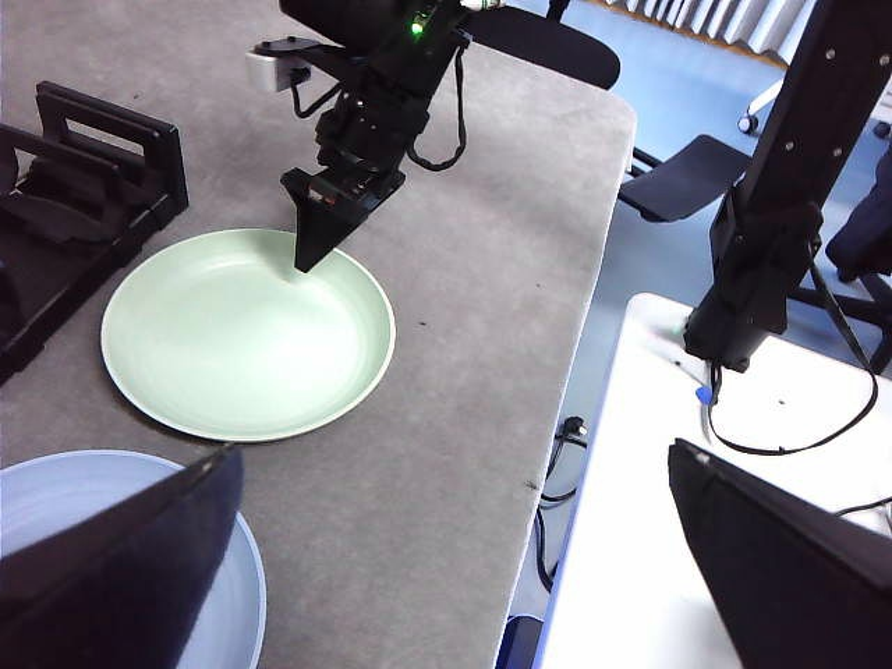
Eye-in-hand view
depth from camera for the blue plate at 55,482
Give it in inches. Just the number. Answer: 14.6
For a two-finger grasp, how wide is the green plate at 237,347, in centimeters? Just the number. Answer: 20.4
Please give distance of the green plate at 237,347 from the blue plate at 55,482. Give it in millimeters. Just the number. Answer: 147
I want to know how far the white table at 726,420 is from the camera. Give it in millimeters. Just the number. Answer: 519
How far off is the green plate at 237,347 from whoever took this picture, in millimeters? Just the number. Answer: 473
